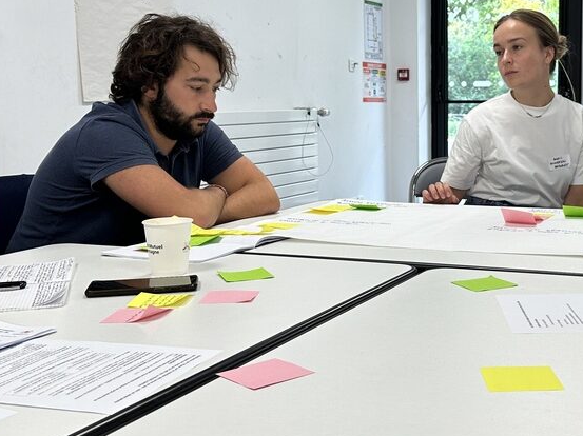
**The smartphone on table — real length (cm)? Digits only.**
13.6

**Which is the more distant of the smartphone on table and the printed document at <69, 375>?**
smartphone on table

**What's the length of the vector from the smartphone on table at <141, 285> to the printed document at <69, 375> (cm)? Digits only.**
29.6

